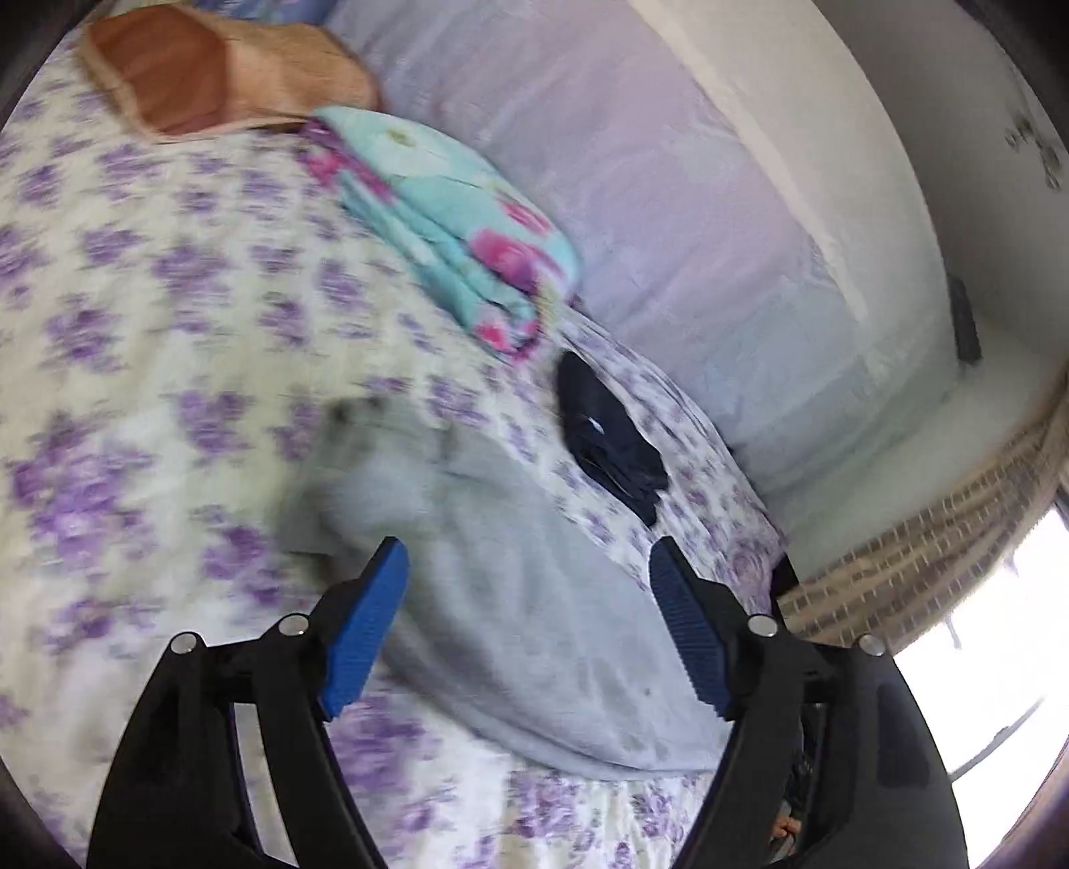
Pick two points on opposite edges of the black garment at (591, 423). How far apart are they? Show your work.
Real size ~ 27.1 cm
Opposite edges: (557, 377), (656, 508)
Size in pixels = sqrt((656 - 557)**2 + (508 - 377)**2) = 164 px
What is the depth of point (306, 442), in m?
0.215
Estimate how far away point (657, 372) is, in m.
0.900
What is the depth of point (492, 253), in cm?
45.2
